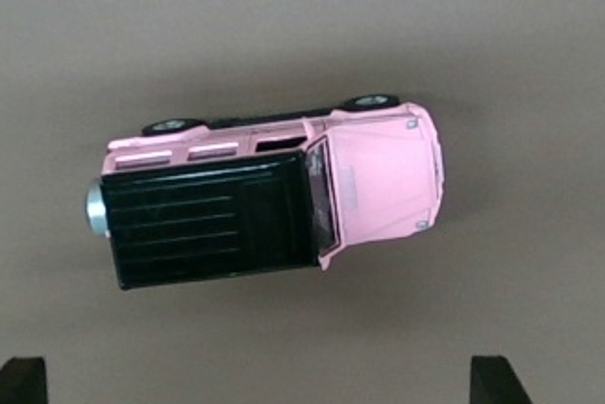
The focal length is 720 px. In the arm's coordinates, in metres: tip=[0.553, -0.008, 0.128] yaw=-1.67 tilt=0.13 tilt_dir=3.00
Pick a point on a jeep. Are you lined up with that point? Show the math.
Jeep: pixel (272, 195)
Spot straight below the gripper: (277, 220)
Offset right in the image ≈ -0.001 m
Offset up in the image ≈ 0.009 m
Image right, in the arm's axes = (cos(yaw), sin(yaw)) = (cos(-1.67), sin(-1.67)) = (-0.099, -0.995)
Image up, in the arm's axes = (-sin(yaw), cos(yaw)) = (0.995, -0.099)
Move = offset right × image right + offset up × image up = -0.001 × (-0.099, -0.995) + 0.009 × (0.995, -0.099) = (0.009, 0.000) m
Goal = tip + move = (0.553, -0.008) + (0.009, 0.000) = (0.562, -0.008) m
Distance to move = √(0.009² + 0.000²) = 0.009 m
Lined up (within 0.02 m)? 0.009 < 0.02, so yes
